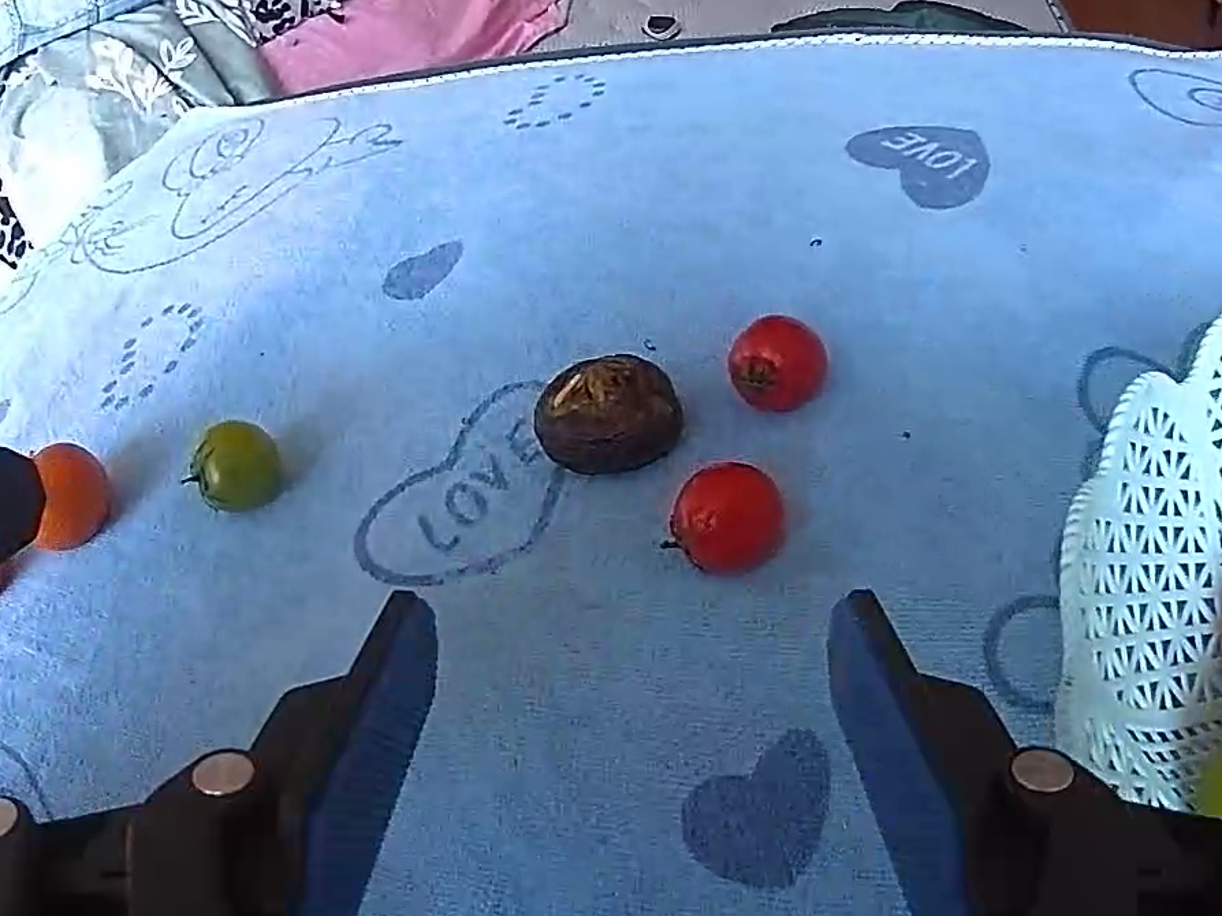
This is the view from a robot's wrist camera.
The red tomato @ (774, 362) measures 28mm across.
